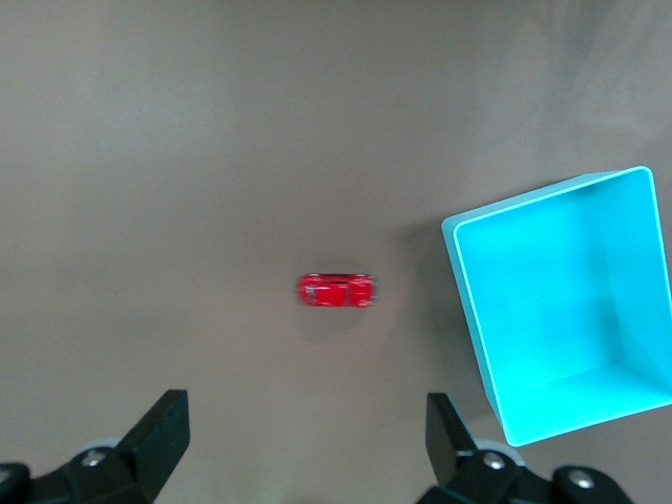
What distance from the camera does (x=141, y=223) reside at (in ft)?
1.901

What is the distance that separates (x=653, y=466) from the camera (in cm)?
66.8

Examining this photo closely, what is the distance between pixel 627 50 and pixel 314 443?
728 mm

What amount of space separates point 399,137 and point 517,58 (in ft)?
0.611

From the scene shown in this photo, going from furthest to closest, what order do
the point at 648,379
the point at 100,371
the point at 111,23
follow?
1. the point at 100,371
2. the point at 648,379
3. the point at 111,23

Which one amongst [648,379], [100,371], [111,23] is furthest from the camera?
[100,371]

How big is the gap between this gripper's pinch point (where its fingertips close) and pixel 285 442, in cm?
55.4

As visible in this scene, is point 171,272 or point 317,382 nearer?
point 171,272

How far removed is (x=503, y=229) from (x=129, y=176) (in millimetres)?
535

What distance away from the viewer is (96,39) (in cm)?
52.9

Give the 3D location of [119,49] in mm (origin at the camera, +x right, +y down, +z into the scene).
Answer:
(-290, -270, 532)

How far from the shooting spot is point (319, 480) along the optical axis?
67.0 cm

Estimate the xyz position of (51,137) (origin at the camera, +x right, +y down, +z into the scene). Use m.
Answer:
(-0.395, -0.161, 0.554)

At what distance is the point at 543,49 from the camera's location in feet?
1.762

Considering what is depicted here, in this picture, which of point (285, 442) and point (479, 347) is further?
point (285, 442)

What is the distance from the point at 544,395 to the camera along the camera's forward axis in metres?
0.608

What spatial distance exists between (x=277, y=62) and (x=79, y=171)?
316 millimetres

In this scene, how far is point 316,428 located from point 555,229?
1.561 ft

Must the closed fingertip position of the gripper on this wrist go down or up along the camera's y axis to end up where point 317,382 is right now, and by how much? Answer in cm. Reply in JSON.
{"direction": "down", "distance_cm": 14.2}

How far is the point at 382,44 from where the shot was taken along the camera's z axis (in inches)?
21.02

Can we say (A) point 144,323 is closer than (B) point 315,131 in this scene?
No

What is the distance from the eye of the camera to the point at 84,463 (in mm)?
103

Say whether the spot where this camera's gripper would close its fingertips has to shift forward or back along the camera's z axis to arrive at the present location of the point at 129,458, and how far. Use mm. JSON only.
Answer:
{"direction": "back", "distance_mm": 51}

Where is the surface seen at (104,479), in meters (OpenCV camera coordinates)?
(-0.057, 0.055, 0.097)

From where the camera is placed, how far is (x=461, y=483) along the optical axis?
9.6 centimetres

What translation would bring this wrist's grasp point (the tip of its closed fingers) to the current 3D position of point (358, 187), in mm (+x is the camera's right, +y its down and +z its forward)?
(39, -153, 408)

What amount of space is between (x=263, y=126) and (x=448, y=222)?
0.283 meters
